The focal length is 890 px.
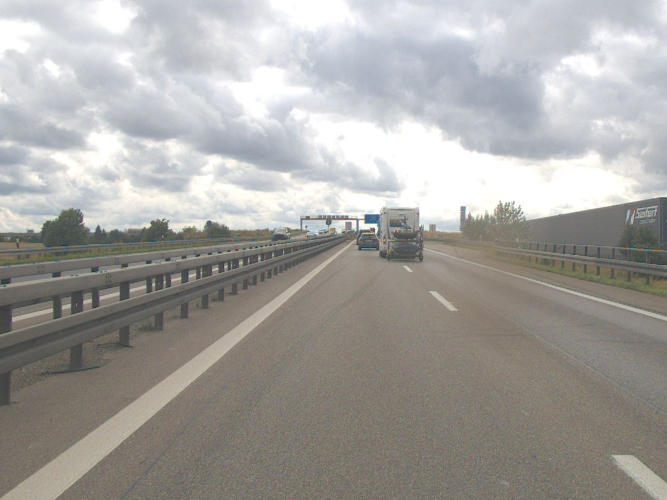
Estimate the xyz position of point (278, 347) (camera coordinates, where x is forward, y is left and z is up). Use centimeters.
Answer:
(1187, 72, -123)

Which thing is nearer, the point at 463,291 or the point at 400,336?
the point at 400,336

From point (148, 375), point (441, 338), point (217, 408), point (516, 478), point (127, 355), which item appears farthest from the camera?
point (441, 338)

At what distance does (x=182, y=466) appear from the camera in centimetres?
594

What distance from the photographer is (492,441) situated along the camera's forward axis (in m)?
6.64

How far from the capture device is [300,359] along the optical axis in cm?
1086

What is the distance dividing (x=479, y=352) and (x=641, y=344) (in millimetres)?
2662

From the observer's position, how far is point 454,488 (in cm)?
537

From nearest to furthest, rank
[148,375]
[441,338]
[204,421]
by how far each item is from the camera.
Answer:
[204,421] → [148,375] → [441,338]

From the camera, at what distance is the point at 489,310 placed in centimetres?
1754

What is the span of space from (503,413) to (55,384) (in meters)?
4.53

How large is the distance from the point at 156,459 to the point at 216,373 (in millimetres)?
3683

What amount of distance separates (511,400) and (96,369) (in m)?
4.76

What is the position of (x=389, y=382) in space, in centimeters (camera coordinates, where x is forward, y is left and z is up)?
(910, -58, -128)

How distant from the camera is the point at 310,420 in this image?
7.27 meters

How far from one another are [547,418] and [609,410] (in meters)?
0.70

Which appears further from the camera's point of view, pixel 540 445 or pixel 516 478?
pixel 540 445

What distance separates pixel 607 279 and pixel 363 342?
19708 mm

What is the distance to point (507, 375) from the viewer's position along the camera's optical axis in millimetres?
9633

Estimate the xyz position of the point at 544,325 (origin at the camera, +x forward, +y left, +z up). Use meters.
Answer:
(14.94, -3.56, -1.23)

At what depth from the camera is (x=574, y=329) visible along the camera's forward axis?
1452 cm

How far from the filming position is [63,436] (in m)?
6.78
